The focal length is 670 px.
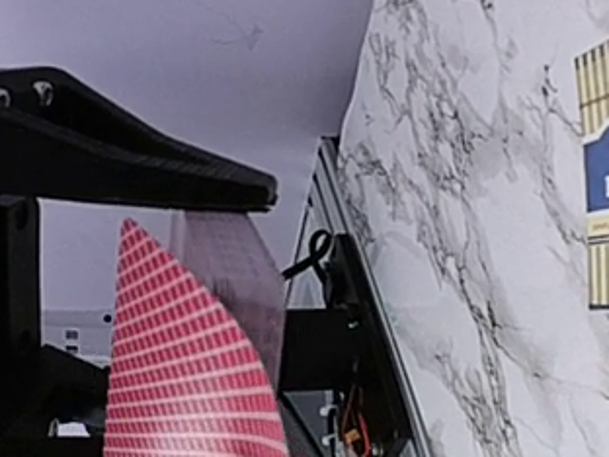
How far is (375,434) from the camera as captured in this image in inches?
17.65

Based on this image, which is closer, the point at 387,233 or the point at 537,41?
the point at 537,41

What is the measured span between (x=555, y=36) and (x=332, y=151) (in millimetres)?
353

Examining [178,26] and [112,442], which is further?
[178,26]

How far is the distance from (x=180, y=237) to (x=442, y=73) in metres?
0.289

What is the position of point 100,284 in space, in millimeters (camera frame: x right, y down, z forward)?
(-221, 63, 710)

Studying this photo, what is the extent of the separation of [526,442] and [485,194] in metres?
0.124

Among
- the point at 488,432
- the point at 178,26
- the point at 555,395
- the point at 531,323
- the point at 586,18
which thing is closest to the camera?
the point at 586,18

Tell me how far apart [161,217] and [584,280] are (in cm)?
50.7

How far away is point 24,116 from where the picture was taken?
0.126 m

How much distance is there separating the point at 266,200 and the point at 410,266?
0.982 feet

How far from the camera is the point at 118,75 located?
56.9 centimetres

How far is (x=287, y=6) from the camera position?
1.797 ft

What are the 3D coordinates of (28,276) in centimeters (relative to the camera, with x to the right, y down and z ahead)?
(-8.2, 1.5, 18.9)

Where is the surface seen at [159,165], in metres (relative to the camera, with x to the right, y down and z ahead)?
(-0.029, -0.013, 0.133)

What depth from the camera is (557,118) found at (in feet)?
0.892

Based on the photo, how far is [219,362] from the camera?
102 mm

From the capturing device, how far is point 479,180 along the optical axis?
34.2 cm

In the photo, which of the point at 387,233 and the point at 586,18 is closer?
the point at 586,18

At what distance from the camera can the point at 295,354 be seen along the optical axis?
0.475 metres

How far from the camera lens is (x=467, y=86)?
0.352m

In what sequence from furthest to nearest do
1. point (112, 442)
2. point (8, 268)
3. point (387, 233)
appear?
point (387, 233), point (8, 268), point (112, 442)

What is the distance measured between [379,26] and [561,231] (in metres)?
0.272
